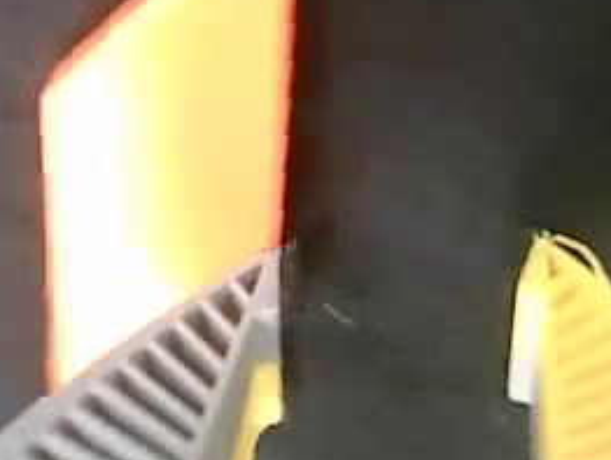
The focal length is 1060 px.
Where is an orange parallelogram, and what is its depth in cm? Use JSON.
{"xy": [173, 124], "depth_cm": 12.8}
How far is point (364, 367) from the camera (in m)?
0.148
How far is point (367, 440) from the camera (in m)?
0.154
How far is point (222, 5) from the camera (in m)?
0.121
